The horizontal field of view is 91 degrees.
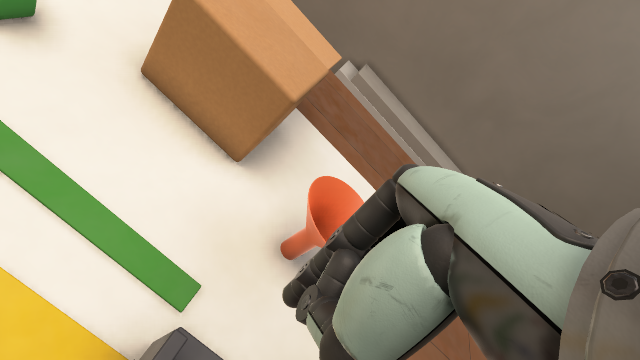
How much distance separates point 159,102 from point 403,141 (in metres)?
1.463

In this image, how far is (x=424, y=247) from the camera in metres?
0.076

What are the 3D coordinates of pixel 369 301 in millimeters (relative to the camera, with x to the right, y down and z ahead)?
(12, 30, 77)

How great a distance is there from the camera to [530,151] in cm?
170.3

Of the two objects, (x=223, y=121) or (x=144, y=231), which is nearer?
(x=144, y=231)

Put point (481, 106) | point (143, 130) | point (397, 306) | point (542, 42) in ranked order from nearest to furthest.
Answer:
point (397, 306) → point (143, 130) → point (542, 42) → point (481, 106)

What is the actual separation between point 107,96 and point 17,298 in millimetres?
210

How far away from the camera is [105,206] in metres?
0.279

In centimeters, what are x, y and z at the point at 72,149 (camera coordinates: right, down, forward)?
(-22.5, -2.8, 28.5)

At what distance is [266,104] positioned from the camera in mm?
345

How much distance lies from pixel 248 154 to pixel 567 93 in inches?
67.83

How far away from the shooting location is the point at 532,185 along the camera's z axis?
1.797 metres

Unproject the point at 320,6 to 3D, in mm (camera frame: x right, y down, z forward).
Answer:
(3, -910, 1647)

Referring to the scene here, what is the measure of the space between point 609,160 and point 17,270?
2194mm

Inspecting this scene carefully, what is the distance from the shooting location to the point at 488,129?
5.611ft

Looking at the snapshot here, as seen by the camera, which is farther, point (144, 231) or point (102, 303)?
point (144, 231)

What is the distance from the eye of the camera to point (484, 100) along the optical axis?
164.0 cm

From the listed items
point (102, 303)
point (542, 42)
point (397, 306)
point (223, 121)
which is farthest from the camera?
point (542, 42)

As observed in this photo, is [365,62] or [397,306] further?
[365,62]

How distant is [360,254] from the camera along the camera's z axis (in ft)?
0.419

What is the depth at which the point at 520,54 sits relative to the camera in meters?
1.486

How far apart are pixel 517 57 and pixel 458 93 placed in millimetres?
294

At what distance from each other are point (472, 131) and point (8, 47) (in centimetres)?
184.8
